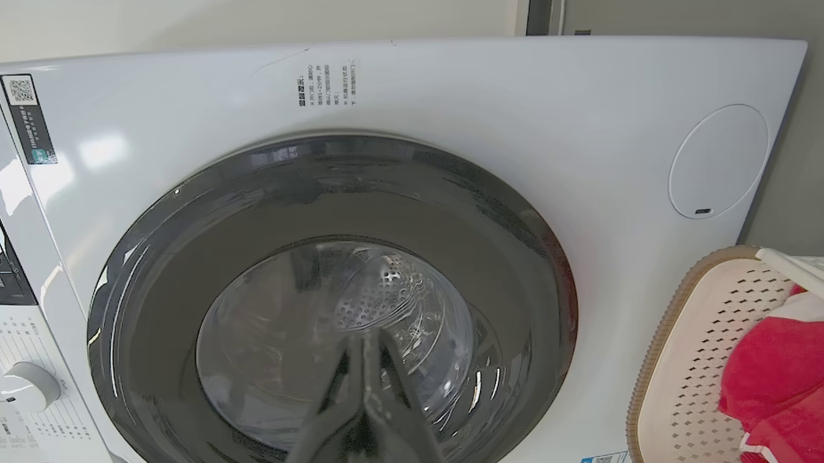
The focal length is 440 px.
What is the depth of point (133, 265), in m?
0.35
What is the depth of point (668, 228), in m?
0.41
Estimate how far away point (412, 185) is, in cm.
33.5
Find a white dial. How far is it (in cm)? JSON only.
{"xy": [31, 385], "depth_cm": 45.8}
